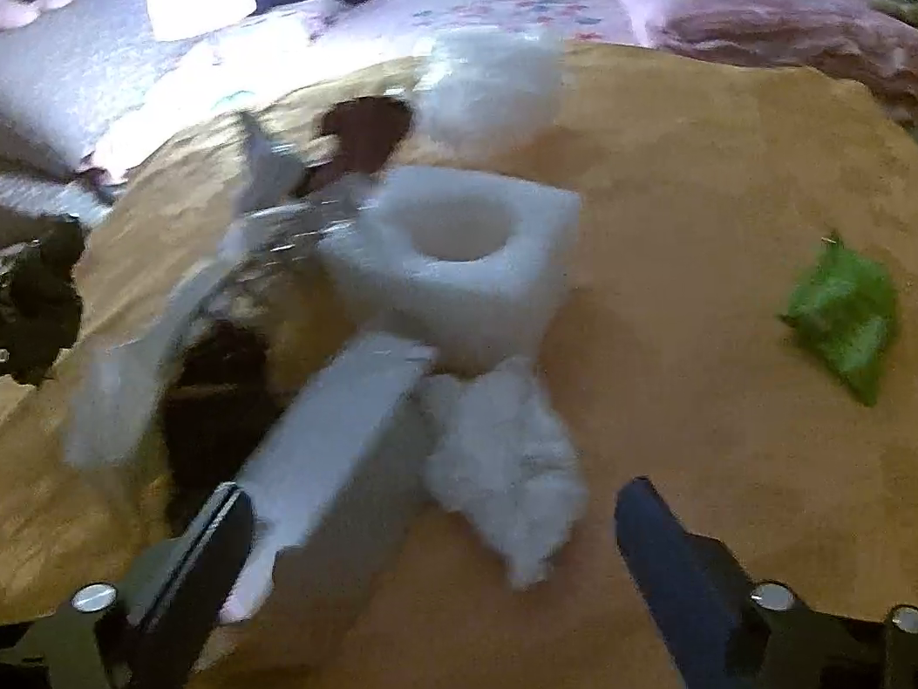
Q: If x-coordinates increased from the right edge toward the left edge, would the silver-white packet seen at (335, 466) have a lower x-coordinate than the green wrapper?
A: no
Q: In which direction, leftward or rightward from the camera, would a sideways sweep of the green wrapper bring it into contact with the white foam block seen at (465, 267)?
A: leftward
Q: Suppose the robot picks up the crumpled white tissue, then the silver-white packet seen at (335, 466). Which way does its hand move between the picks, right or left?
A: left
